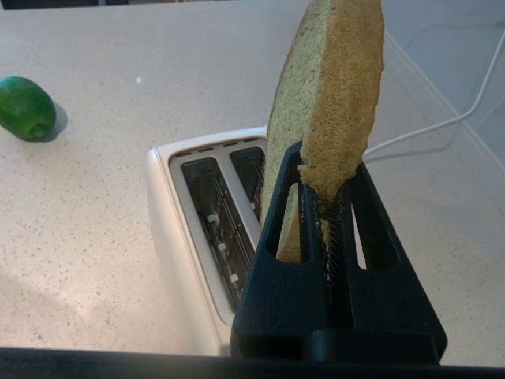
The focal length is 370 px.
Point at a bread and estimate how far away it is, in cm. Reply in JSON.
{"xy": [326, 84], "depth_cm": 8.7}
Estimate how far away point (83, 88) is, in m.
0.532
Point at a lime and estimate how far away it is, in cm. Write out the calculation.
Position in the image: (21, 106)
Edge pixels: (7, 130), (39, 86)
Size in pixels = √((39 − 7)² + (130 − 86)²) = 54 px
Actual size ≈ 6.4 cm
Depth = focal length × actual size ÷ size in pixels = 370 × 6.4 ÷ 54 = 43.9 cm
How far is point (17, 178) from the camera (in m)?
0.432
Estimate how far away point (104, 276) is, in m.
0.391
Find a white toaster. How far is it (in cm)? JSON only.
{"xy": [185, 205], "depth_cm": 28.3}
